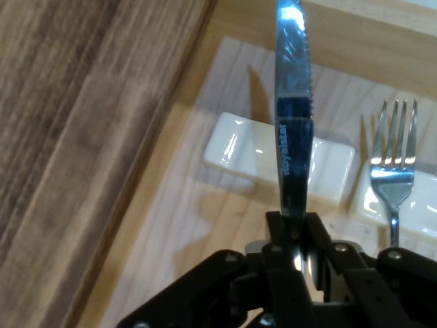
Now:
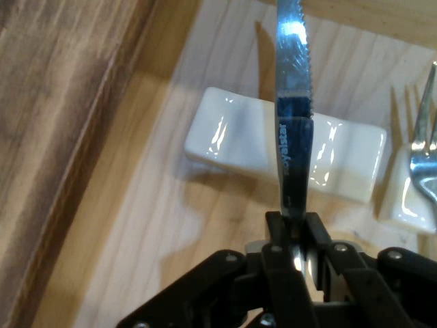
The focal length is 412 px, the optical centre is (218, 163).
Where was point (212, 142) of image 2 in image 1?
[224, 153]
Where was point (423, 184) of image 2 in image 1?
[380, 188]
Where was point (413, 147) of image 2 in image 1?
[372, 162]
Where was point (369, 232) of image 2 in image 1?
[342, 225]
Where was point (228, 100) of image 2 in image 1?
[237, 122]
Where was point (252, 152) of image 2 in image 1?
[254, 162]
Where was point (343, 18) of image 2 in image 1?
[326, 63]
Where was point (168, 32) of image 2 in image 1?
[193, 69]
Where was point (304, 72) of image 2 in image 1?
moved
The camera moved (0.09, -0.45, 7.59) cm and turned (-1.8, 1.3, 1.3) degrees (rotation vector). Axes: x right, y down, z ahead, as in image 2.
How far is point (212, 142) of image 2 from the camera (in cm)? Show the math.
Same point in image 1: (224, 153)
Lens distortion: small
With the camera's turn undone = (224, 153) rotated by (1.8, -1.3, -1.3) degrees = (214, 140)
Disparity in x = 214 − 212 = 2 px, too small to triangulate
Depth ≈ 23.2 cm
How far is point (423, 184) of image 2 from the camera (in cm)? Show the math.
Same point in image 1: (380, 188)
Lens distortion: small
With the camera's turn undone = (380, 188) rotated by (1.8, -1.3, -1.3) degrees = (369, 171)
Disparity in x = 369 − 423 = -54 px
Pixels from centre = 369 − 218 = 151 px
Depth = (focal length × move right − pixels from centre × move ahead) ÷ disparity = (412 × 0.09 − 151 × 7.59) ÷ (-54) = (37.08 − 1146.09) ÷ (-54) = -1109.01 ÷ (-54) = 20.5 cm
